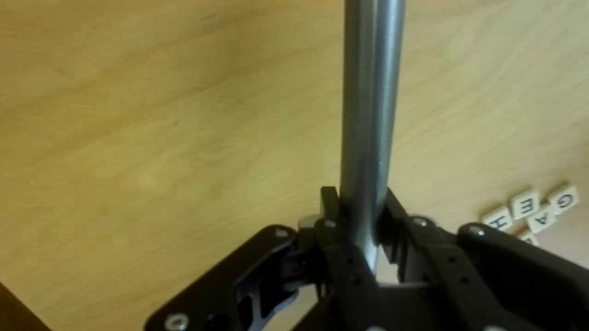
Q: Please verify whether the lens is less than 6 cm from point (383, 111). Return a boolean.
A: False
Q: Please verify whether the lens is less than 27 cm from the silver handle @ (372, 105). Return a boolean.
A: True
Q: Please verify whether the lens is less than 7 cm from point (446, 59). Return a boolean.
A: False
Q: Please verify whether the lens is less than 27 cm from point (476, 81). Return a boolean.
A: True
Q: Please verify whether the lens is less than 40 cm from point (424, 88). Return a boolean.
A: True
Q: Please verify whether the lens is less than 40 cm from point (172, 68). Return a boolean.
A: True
